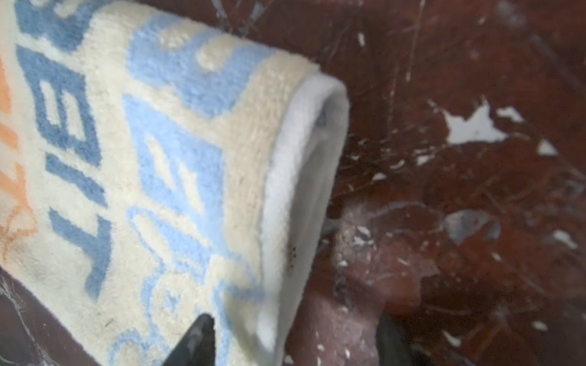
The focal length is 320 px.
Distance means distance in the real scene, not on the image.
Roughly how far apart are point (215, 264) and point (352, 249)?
0.142ft

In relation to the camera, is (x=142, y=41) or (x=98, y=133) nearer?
(x=142, y=41)

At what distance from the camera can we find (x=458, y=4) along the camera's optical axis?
6.7 centimetres

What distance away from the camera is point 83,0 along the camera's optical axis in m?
0.097

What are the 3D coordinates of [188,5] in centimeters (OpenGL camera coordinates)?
(-3.5, 5.5, -10.0)

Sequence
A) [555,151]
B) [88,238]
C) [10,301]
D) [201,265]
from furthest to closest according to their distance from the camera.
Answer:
[10,301]
[88,238]
[201,265]
[555,151]

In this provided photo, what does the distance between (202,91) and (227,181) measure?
0.023 metres

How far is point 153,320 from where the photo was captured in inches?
5.35

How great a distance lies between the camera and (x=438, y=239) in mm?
86

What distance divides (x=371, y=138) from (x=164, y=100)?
5.7cm

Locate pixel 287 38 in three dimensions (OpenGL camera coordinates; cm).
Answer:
(-0.2, 3.9, -8.8)

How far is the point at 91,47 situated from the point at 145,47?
23 millimetres

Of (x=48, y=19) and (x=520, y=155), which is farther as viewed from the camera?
(x=48, y=19)

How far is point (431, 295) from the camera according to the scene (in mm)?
91

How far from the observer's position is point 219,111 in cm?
7.8

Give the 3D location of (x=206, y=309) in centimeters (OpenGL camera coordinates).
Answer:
(-3.0, -4.0, -11.7)

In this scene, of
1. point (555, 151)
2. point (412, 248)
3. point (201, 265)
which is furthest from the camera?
point (201, 265)

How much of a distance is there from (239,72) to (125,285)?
0.109 m

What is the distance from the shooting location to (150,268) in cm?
12.7

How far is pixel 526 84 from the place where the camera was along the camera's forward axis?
0.066m

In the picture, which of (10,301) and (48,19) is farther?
(10,301)

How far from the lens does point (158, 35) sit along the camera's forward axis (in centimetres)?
8.5
